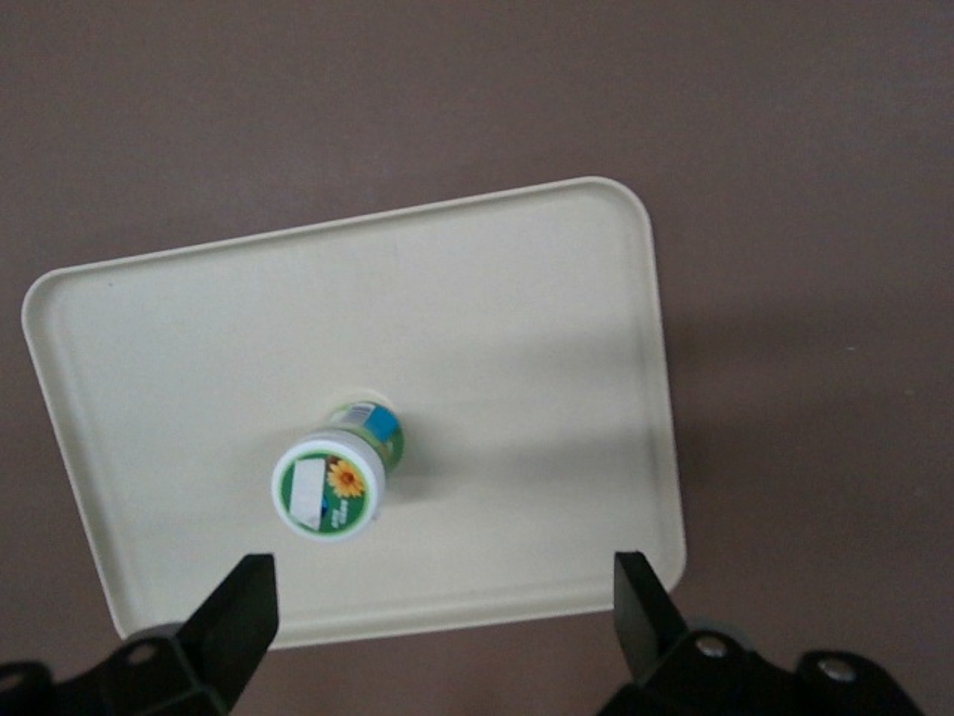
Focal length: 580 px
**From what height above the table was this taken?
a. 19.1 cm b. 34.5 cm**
b.

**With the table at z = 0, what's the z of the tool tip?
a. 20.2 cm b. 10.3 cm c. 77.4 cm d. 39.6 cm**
a.

